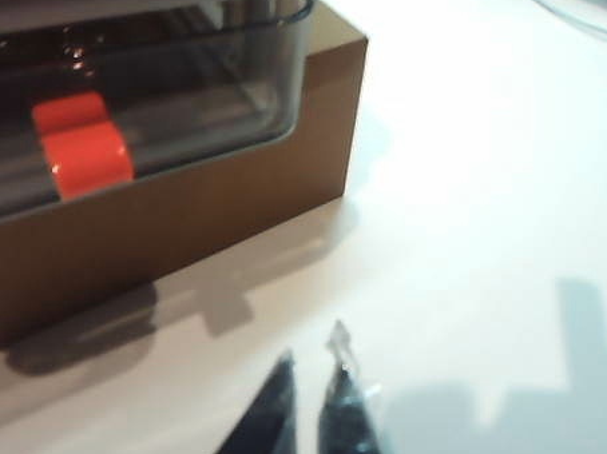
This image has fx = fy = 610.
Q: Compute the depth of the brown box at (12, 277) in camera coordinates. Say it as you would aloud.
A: Two hundred eleven millimetres.
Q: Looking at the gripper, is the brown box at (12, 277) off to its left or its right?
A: Left.
